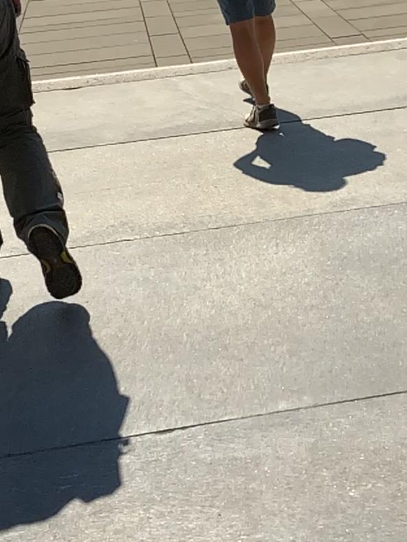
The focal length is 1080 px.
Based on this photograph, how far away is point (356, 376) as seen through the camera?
9.31 ft

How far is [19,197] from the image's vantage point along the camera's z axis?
3438mm

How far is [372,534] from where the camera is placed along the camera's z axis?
2.21m

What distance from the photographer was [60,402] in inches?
114

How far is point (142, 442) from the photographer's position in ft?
8.70

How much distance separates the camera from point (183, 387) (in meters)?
2.92
